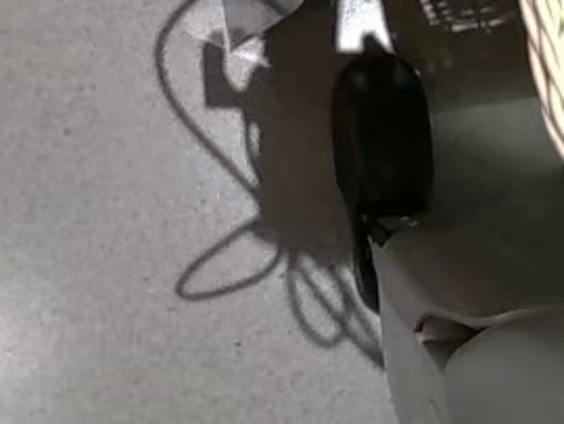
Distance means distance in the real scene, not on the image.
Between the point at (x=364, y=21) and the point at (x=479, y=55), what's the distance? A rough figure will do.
8 centimetres

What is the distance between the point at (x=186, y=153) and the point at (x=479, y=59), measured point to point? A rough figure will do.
21 centimetres

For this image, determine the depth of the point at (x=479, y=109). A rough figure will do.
57 centimetres

